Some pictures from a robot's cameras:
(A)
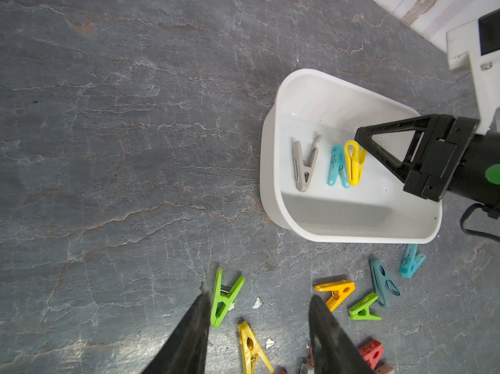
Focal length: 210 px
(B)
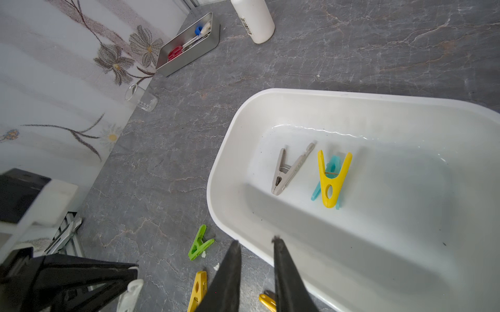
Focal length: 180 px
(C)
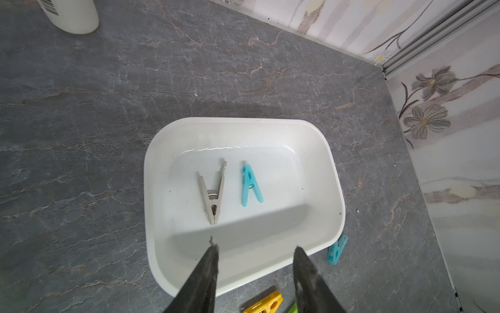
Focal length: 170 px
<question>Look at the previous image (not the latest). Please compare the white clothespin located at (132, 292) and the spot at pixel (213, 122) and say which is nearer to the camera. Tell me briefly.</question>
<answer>the white clothespin located at (132, 292)</answer>
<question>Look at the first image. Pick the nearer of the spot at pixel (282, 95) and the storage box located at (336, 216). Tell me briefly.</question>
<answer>Going with the spot at pixel (282, 95).</answer>
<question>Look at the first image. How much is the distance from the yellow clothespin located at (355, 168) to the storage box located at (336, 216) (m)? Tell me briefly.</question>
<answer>About 0.064 m, straight-line.</answer>
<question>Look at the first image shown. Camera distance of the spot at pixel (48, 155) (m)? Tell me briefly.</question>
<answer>Somewhere near 0.180 m.</answer>
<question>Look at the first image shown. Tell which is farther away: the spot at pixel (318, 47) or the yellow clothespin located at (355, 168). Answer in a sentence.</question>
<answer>My answer is the spot at pixel (318, 47).</answer>
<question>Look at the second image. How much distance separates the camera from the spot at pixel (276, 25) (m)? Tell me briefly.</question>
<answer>Roughly 0.346 m.</answer>
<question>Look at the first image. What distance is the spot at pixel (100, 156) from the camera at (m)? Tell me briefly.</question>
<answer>Estimated at 0.193 m.</answer>
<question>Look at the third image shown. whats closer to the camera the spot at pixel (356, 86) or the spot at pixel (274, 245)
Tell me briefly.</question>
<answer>The spot at pixel (274, 245).</answer>
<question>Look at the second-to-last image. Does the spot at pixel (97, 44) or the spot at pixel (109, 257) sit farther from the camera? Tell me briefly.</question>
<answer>the spot at pixel (97, 44)</answer>
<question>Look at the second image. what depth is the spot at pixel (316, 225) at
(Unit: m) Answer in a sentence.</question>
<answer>Its depth is about 0.200 m.</answer>
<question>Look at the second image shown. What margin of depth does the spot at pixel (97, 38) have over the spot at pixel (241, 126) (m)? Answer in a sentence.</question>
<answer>I'd say 0.231 m.</answer>
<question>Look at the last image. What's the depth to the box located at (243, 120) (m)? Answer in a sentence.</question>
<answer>Its depth is about 0.213 m.</answer>
